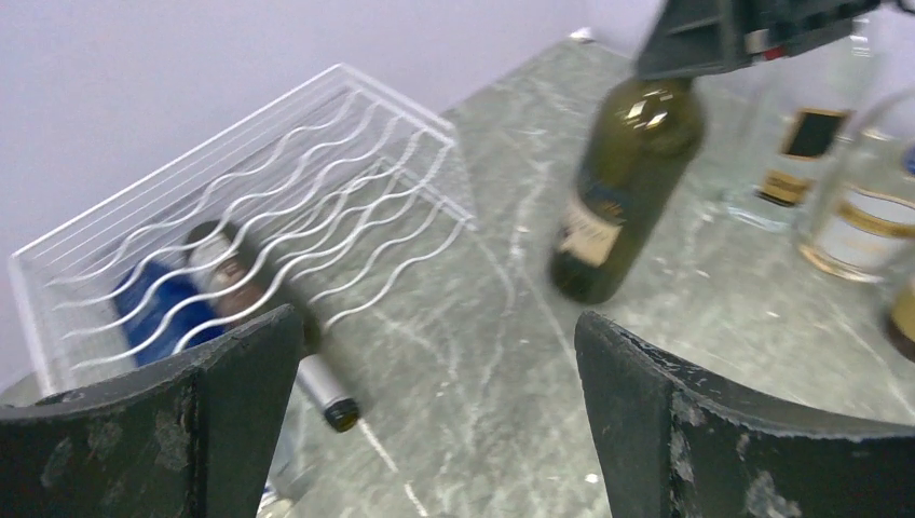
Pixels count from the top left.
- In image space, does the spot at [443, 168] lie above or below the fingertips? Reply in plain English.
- The spot at [443, 168] appears above the fingertips in the image.
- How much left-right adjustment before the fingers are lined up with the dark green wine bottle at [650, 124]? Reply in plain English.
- 122 millimeters right, approximately.
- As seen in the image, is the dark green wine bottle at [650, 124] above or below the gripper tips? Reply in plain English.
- In the image, the dark green wine bottle at [650, 124] is above the gripper tips.
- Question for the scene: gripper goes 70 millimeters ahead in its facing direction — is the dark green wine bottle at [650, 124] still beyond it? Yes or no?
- Yes
